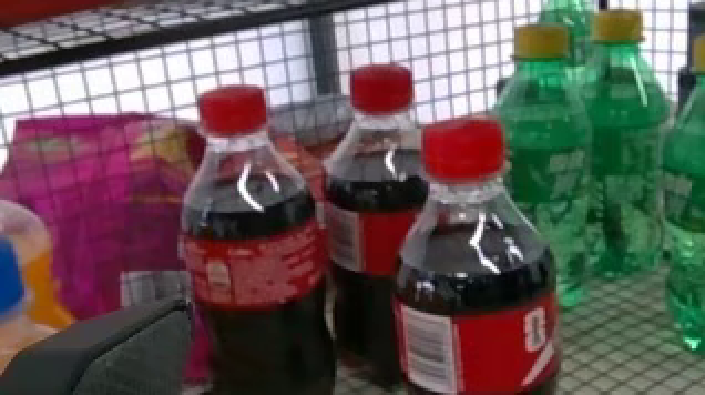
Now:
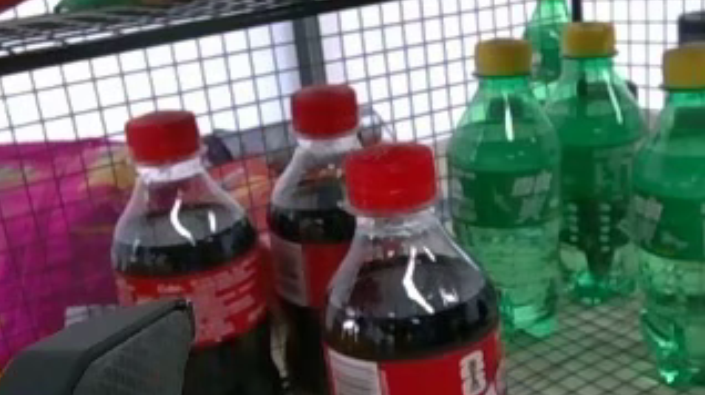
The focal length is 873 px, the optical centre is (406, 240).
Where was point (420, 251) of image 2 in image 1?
[488, 218]
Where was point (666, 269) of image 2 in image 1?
[693, 242]
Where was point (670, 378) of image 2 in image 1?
[694, 344]
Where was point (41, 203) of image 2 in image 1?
[91, 174]
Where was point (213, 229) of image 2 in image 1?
[279, 197]
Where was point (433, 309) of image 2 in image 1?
[499, 270]
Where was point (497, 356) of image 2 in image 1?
[554, 314]
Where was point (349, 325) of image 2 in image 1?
[423, 283]
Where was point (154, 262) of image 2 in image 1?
[223, 228]
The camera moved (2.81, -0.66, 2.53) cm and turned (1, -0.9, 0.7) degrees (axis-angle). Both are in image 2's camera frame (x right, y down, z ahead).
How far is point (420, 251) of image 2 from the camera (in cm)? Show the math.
Same point in image 1: (488, 218)
Lens distortion: small
With the camera's turn undone = (488, 218) rotated by (-1, 0.9, -0.7) degrees = (502, 232)
Parallax in x = 502 - 420 = 82 px
Pixels from centre = 502 - 406 = 96 px
Depth = (focal length * move right - pixels from centre * move ahead) / parallax = (873 * 2.81 - 96 * 2.53) / 82 = (2453.13 - 242.88) / 82 = 2210.25 / 82 = 27.0 cm
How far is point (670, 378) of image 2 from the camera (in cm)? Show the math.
Same point in image 1: (694, 344)
Lens distortion: small
With the camera's turn undone = (694, 344) rotated by (-1, 0.9, -0.7) degrees = (711, 356)
Parallax in x = 711 - 670 = 41 px
Pixels from centre = 711 - 406 = 305 px
Depth = (focal length * move right - pixels from centre * move ahead) / parallax = (873 * 2.81 - 305 * 2.53) / 41 = (2453.13 - 771.65) / 41 = 1681.48 / 41 = 41.0 cm
